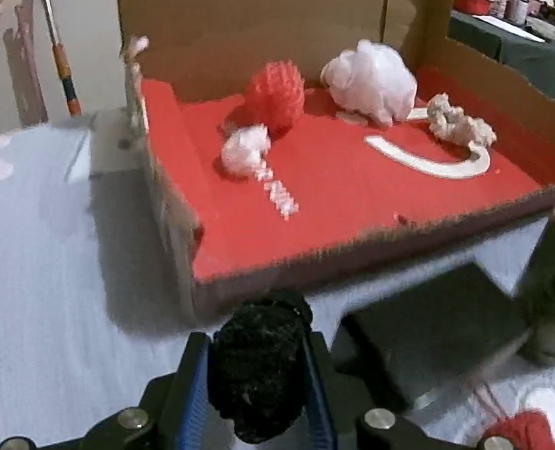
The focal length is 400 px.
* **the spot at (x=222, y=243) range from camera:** 0.220 metres
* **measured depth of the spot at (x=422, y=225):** 0.196 metres
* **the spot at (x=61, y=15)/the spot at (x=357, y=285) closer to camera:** the spot at (x=357, y=285)
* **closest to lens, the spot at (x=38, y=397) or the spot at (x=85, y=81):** the spot at (x=38, y=397)
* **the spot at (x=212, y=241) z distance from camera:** 0.211 metres
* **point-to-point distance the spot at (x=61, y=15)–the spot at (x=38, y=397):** 1.154 metres
